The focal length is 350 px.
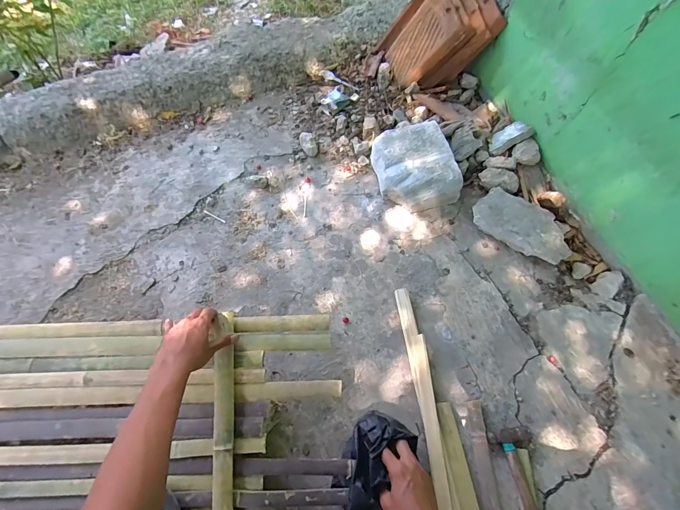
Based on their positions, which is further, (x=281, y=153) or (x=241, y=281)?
(x=281, y=153)

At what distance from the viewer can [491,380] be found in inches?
28.76

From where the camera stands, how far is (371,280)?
0.858 m

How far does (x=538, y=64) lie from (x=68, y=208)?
4.471 ft

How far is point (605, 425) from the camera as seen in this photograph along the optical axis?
26.76 inches

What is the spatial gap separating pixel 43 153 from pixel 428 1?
1288 millimetres

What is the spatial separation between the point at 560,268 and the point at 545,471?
18.43 inches

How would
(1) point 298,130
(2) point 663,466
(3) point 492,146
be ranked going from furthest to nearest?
1. (1) point 298,130
2. (3) point 492,146
3. (2) point 663,466

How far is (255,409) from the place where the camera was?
622mm

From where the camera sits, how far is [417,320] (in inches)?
31.46

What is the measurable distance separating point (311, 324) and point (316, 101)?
0.832 metres

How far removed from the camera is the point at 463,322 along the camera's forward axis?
0.793 metres

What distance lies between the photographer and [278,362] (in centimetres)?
74.6

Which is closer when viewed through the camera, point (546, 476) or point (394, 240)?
point (546, 476)

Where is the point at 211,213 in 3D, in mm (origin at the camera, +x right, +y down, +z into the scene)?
(-361, -115, 971)

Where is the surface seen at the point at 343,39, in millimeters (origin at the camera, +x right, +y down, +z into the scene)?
(12, -773, 1243)

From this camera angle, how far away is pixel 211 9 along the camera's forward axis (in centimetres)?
232.9

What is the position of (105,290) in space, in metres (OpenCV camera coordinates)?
(-0.586, 0.088, 0.865)

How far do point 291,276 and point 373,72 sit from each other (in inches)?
31.59

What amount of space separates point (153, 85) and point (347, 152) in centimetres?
67.1

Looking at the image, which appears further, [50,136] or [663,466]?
[50,136]

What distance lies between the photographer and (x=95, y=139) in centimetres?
109.8

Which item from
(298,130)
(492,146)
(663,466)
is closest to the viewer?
(663,466)
